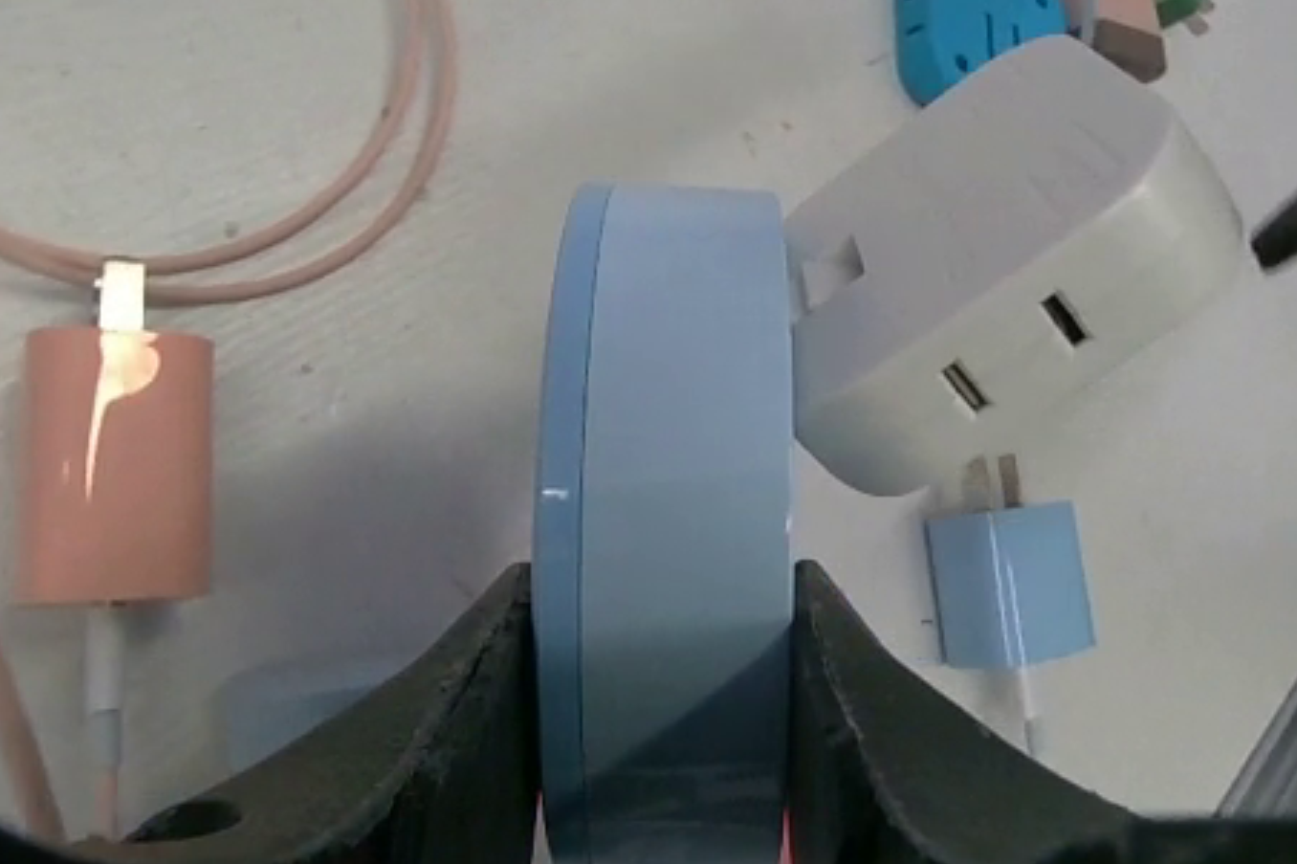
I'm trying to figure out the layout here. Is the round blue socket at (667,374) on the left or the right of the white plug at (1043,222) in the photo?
Left.

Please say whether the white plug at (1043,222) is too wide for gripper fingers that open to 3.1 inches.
Nope.

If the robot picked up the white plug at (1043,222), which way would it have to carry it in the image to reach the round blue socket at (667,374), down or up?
Down.

